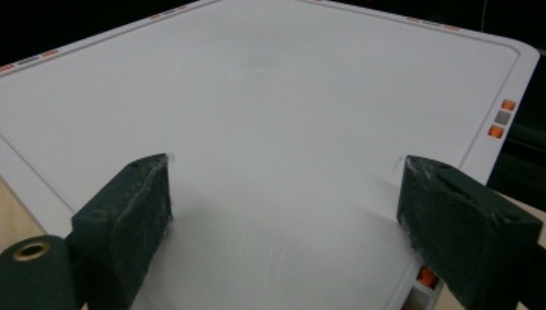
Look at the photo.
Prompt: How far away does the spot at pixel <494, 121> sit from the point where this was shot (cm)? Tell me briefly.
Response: The spot at pixel <494, 121> sits about 16.2 cm away.

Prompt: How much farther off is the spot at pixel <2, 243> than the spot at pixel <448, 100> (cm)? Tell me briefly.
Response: By about 10.7 cm.

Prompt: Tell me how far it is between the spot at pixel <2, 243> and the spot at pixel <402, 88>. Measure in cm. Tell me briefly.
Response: Around 35.9 cm, point to point.

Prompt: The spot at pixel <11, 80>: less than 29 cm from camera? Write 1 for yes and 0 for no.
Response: 1

